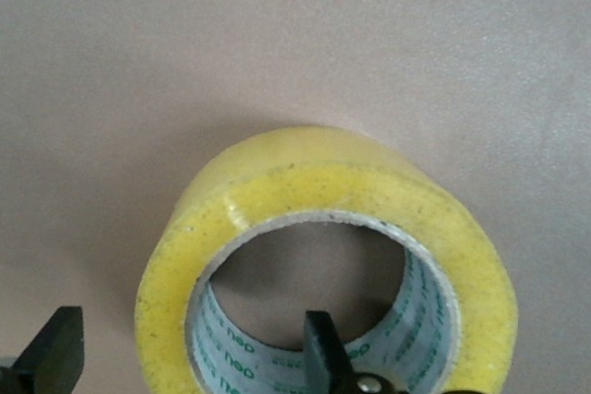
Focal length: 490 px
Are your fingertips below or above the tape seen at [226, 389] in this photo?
Above
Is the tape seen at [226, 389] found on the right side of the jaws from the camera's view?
Yes
